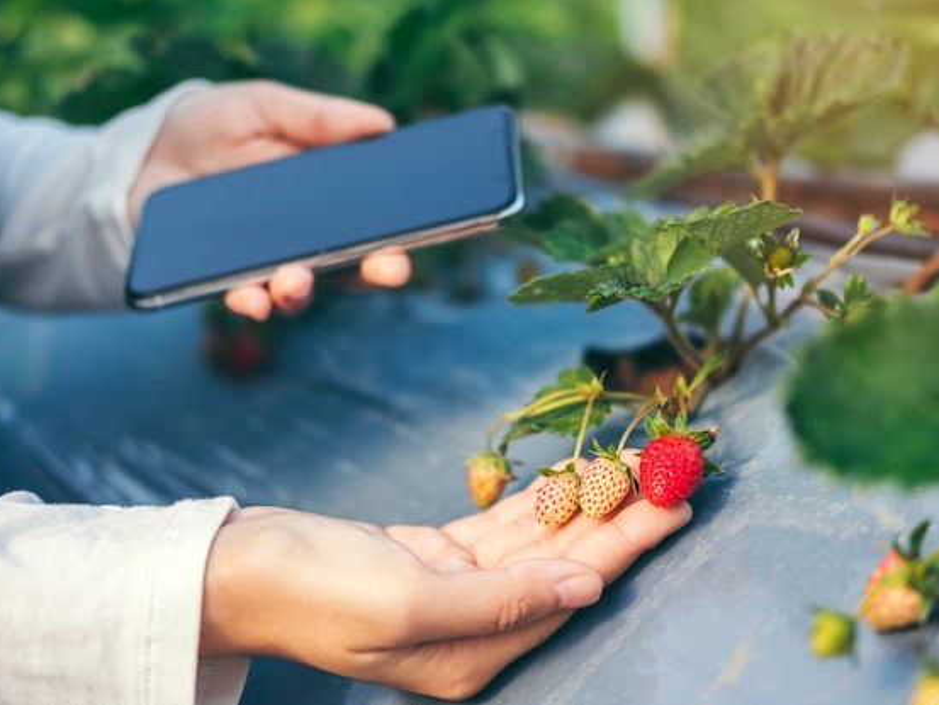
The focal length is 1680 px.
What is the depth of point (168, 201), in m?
0.667
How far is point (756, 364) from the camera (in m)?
0.558
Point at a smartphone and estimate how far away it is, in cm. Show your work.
Location: (326, 208)
Endpoints: (129, 265), (517, 153)
Apparent size = sqrt((517 - 129)^2 + (265 - 153)^2) = 404 px
Real size ≈ 15.2 cm
Depth = focal length * real size / apparent size = 1680 * 15.2 / 404 = 63.2 cm
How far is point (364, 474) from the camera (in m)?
0.615
